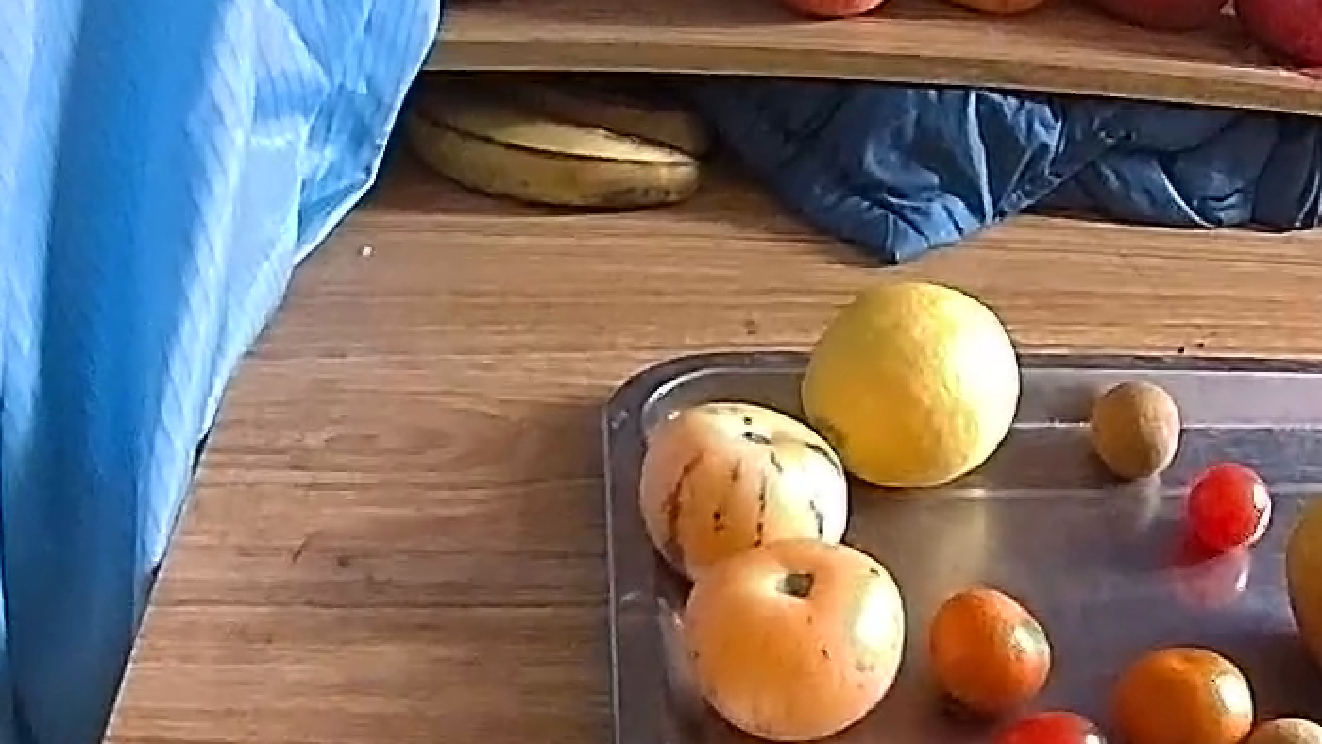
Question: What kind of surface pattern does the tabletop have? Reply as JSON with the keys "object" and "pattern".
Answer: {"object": "tabletop", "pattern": "wood grain"}

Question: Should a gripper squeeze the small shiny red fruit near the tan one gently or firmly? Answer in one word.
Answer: Gently

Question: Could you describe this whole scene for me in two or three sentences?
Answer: A shiny tray holding an assortment of round fruit in yellow, orange, red and tan sits on a brown surface. Behind it, more reddish fruit rests on a raised shelf, with a banana-like yellow fruit and crumpled dark blue fabric tucked underneath. A bright blue sheet of material hangs down the left side.

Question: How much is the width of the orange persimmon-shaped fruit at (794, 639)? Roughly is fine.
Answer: 5cm

